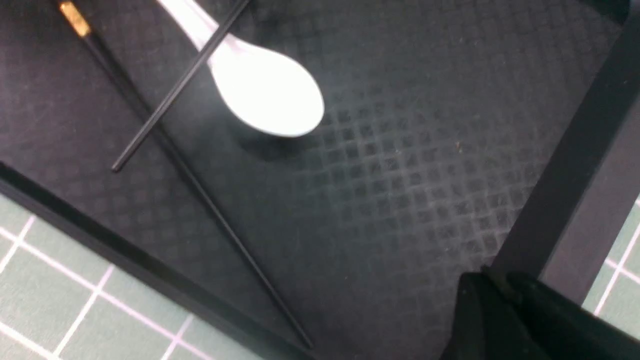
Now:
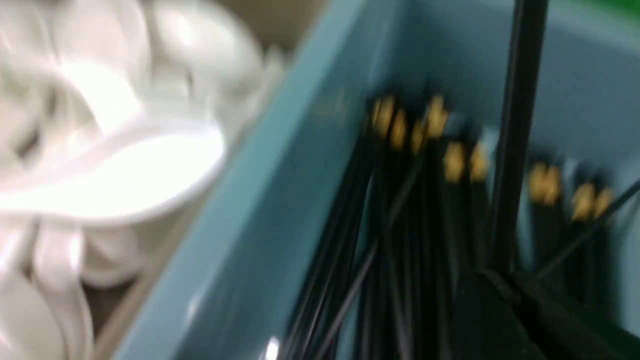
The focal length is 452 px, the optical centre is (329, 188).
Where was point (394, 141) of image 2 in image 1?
out of view
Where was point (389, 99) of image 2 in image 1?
out of view
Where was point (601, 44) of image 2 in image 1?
out of view
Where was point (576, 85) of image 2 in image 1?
out of view
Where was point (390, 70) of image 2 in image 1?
out of view
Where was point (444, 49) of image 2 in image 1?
out of view
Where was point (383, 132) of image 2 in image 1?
out of view
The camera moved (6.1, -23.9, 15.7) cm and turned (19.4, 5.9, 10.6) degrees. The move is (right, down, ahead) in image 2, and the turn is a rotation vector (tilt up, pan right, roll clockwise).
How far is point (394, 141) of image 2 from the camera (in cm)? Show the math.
Same point in image 1: out of view, so can't triangulate
Estimated depth ≈ 25.2 cm
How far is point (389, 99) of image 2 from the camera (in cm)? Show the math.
Same point in image 1: out of view, so can't triangulate
Estimated depth ≈ 26.7 cm
